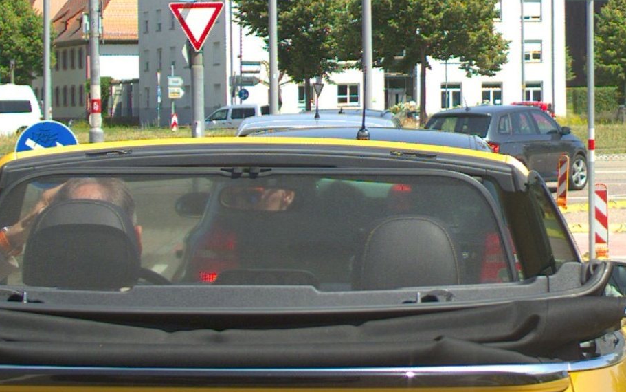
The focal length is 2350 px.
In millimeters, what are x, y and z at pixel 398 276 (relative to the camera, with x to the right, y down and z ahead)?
(171, 158, 4670)

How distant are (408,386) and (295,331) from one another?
11.4 inches

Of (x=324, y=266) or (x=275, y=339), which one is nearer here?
(x=275, y=339)

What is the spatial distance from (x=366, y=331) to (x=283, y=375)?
0.19 meters

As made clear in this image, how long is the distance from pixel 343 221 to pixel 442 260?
21cm

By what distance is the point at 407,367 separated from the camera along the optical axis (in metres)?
3.60

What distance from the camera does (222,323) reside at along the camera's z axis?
418 cm

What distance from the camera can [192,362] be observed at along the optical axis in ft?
12.1

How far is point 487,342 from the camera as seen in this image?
3768 mm

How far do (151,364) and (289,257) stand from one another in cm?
101

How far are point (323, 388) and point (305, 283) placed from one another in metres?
1.00

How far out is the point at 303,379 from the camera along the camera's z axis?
3687mm

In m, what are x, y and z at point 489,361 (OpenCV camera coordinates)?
(0.28, 0.26, 3.71)

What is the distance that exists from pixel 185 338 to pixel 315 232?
2.78 feet

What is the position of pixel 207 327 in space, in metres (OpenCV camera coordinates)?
(-0.17, 0.21, 3.88)

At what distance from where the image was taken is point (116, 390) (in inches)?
144

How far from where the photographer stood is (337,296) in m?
4.65

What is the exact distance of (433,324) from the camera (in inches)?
148

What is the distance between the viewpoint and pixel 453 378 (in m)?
3.65

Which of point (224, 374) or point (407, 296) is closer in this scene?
point (224, 374)

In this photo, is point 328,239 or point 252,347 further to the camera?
point 328,239
